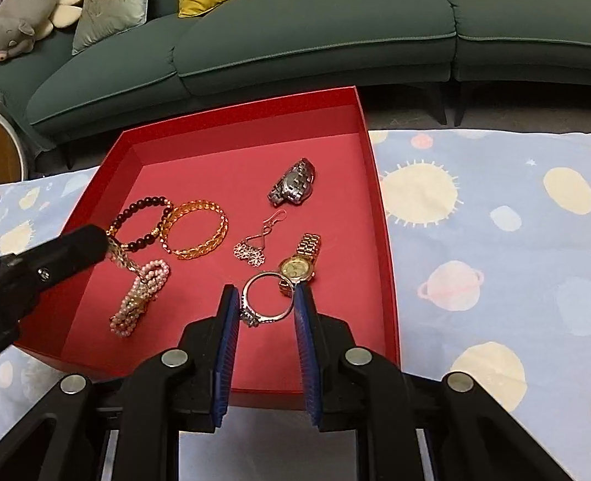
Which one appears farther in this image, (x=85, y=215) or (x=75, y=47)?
(x=75, y=47)

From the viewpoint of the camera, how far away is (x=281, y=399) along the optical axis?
14.1 centimetres

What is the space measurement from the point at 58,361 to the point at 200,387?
0.15 m

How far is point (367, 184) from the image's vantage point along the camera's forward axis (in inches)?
10.14

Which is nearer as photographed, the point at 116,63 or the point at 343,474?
the point at 343,474

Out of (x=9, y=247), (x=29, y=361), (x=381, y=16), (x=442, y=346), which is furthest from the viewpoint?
(x=381, y=16)

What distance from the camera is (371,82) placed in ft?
2.50

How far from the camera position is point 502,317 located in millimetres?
170

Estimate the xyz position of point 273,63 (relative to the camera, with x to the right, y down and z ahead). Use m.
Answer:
(-0.046, -0.406, 0.702)

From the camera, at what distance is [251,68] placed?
71.8cm

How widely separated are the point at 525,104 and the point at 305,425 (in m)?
1.12

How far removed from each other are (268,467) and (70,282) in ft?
0.67

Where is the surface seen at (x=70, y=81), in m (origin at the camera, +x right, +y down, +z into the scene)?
(-0.729, -0.506, 0.835)

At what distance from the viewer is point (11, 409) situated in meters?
0.18

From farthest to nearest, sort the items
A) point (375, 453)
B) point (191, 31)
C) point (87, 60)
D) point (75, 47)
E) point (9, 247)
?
point (75, 47)
point (87, 60)
point (191, 31)
point (9, 247)
point (375, 453)

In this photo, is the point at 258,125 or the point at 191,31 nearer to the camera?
the point at 258,125

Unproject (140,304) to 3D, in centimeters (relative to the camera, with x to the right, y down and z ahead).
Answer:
(-10.8, 4.7, 21.9)

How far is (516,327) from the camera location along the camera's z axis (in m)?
0.16

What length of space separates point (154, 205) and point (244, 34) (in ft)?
1.96

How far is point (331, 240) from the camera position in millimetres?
234

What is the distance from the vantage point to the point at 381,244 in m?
0.19

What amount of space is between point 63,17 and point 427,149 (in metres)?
1.55

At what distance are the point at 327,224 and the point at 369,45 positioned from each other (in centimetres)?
59.0
